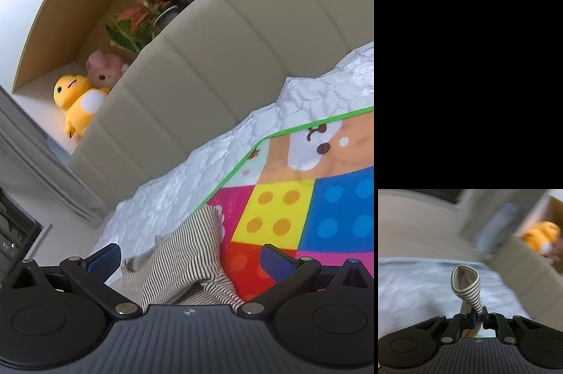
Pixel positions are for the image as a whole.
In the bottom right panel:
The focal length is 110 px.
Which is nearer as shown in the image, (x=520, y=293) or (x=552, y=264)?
(x=520, y=293)

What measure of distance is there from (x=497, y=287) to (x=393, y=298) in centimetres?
56.9

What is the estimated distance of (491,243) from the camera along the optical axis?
1319 millimetres

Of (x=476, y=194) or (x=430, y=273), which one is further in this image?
(x=476, y=194)

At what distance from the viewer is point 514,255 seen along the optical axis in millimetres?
687

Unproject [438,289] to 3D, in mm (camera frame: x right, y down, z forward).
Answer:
(-125, 30, 408)

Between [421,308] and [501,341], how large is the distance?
314 mm

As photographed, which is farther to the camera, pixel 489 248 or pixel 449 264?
pixel 489 248

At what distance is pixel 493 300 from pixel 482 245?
1.01m

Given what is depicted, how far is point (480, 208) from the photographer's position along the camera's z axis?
1101mm

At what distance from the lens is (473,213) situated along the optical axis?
1192mm

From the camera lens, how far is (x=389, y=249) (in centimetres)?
63.9

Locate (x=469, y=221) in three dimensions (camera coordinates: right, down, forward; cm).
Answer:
(-2.6, -79.1, 125.9)

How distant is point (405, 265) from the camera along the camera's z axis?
0.39 m

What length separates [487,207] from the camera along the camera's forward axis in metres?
1.11

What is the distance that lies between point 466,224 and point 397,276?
123.6 cm

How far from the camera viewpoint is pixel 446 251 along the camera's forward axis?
98.6 centimetres
